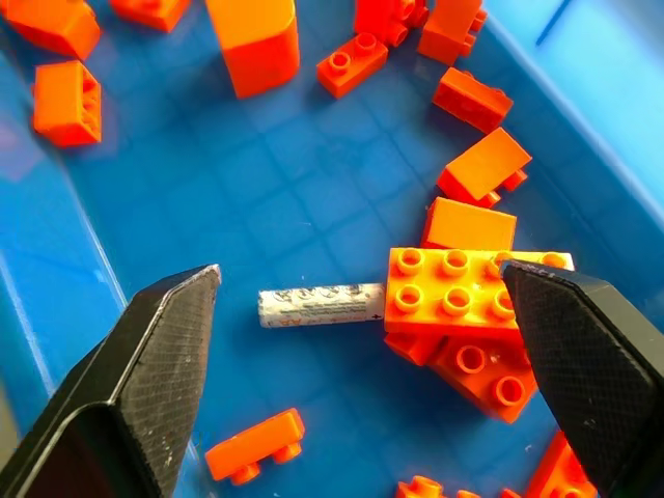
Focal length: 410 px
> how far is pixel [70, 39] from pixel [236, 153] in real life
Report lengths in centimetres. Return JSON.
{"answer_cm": 9}
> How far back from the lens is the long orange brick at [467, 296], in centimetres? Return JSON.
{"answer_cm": 13}
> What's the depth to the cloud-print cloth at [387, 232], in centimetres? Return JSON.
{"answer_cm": null}
